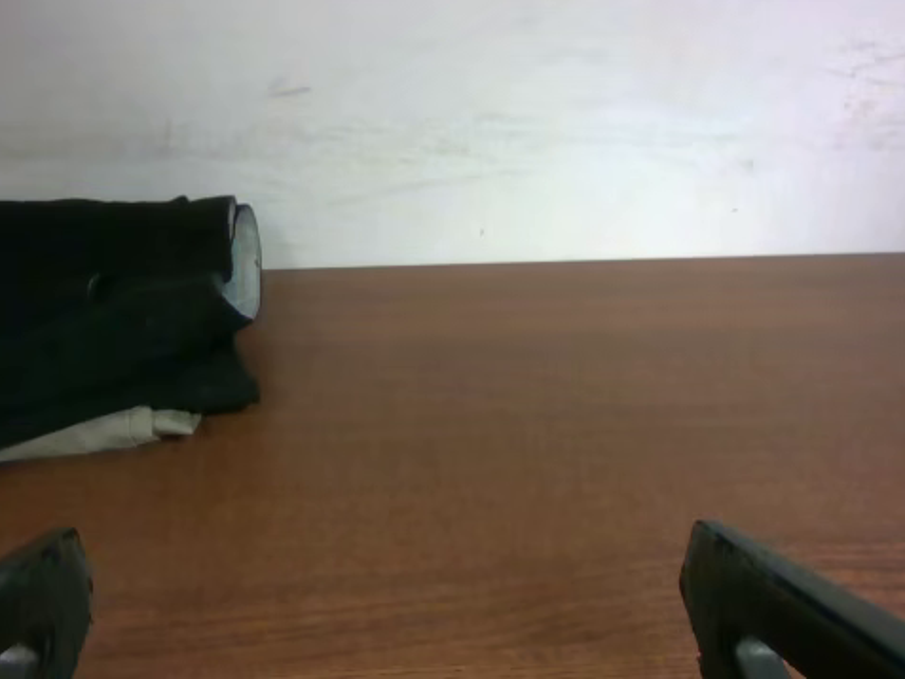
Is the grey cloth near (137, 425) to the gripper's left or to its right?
left
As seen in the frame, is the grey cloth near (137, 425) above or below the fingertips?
above
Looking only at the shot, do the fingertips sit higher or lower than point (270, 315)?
lower
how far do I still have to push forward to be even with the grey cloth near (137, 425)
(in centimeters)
~23.5 cm
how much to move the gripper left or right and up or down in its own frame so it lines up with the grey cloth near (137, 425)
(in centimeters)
left by 15.1 cm, then down by 13.6 cm
